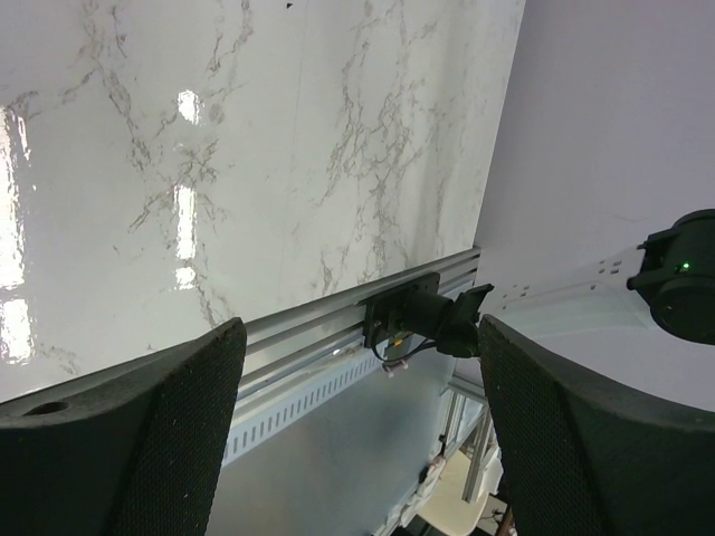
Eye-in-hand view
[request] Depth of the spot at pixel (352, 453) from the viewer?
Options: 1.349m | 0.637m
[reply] 0.637m
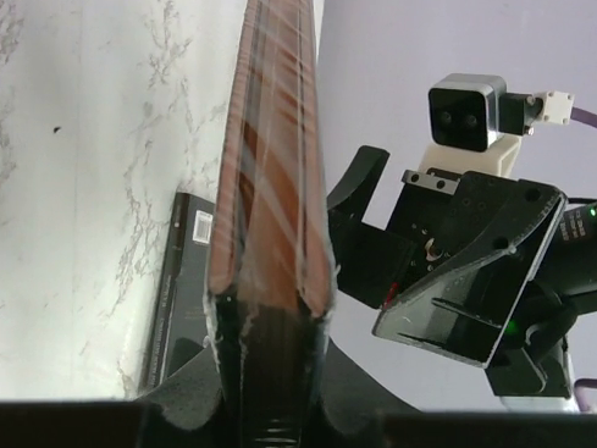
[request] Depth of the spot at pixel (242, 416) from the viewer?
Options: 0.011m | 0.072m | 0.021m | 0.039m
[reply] 0.072m
